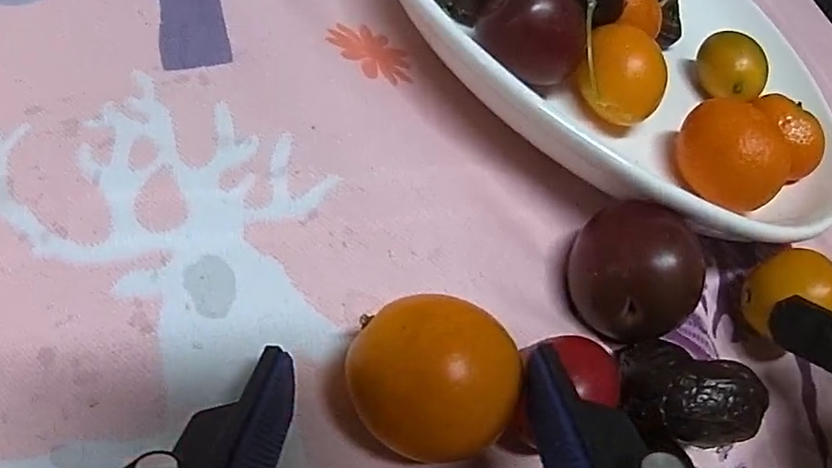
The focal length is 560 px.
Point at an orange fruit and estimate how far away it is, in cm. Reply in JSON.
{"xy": [432, 378], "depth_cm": 10.6}
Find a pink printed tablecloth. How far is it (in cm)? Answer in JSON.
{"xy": [4, 187], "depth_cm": 12.6}
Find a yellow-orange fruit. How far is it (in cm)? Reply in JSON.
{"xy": [794, 283], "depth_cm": 15.7}
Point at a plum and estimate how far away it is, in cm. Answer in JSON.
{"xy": [634, 270], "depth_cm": 14.2}
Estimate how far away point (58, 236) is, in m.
0.126
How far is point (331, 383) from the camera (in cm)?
13.1
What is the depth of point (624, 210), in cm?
15.2
